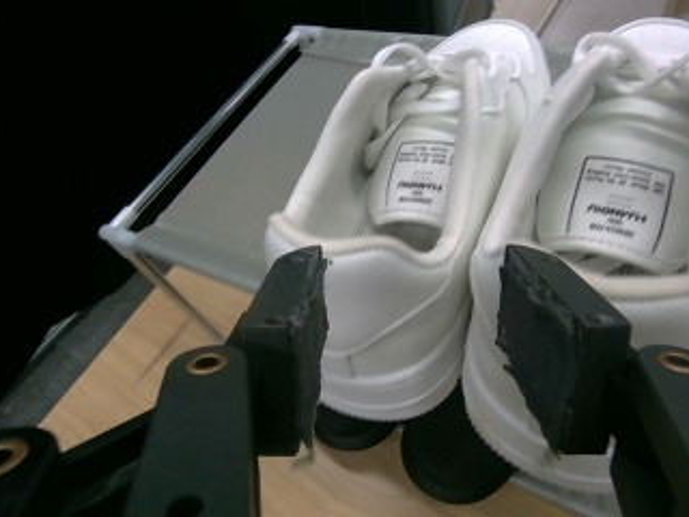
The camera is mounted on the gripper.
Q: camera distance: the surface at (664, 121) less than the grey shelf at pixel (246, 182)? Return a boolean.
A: true
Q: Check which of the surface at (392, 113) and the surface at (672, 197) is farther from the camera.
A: surface at (392, 113)
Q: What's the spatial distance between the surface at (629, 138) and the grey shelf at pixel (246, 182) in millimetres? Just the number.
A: 250
